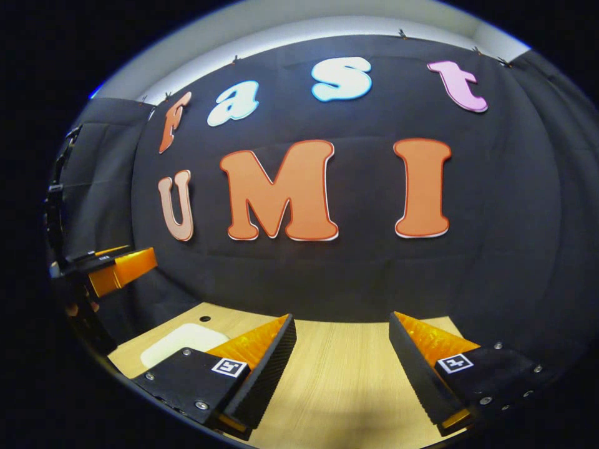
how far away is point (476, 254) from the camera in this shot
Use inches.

17.3 in

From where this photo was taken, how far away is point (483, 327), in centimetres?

39.2 cm

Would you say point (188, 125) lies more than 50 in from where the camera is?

no

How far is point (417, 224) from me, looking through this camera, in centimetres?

48.3 cm

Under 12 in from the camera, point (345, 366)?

no

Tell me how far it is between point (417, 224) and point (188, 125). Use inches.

37.3 in

